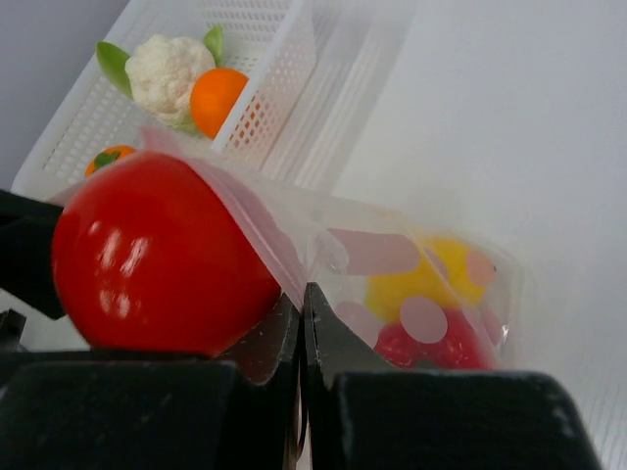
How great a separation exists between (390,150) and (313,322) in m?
0.302

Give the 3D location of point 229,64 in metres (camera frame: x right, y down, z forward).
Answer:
(-0.112, -0.233, 0.510)

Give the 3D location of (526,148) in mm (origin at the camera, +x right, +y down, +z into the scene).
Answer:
(182, -77, 325)

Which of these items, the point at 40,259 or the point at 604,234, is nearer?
the point at 40,259

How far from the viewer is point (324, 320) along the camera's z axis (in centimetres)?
10.7

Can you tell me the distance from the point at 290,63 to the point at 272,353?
363mm

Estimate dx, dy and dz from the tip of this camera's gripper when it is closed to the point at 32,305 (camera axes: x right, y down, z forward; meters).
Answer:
(-0.123, 0.010, 0.022)

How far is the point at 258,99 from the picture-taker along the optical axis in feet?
1.168

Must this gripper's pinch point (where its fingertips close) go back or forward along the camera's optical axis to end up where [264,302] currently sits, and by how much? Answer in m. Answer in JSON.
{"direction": "back", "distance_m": 0.018}

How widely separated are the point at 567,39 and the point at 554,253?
206 millimetres

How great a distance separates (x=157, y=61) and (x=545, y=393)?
0.490 m

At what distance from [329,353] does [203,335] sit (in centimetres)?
5.3

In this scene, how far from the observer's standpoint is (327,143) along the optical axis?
1.340 ft

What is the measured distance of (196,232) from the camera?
4.70 inches

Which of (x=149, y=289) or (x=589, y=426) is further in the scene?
(x=589, y=426)

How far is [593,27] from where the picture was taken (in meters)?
0.340

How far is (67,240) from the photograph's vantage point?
12.0 centimetres

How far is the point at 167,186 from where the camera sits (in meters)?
0.123

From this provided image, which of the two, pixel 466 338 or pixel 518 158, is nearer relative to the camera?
pixel 466 338

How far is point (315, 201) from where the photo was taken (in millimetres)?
384

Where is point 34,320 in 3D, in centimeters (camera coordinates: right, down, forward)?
(-35.7, 10.6, 48.6)

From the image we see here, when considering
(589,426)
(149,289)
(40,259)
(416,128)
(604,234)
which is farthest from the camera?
(416,128)

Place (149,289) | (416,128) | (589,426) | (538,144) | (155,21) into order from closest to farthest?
(149,289) → (589,426) → (538,144) → (416,128) → (155,21)

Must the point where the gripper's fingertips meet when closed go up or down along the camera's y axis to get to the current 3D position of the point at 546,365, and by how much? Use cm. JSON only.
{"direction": "down", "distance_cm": 6.9}

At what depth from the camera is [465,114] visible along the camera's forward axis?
0.358 metres

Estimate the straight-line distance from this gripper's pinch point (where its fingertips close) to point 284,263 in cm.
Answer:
1.7

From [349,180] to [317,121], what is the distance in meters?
0.088
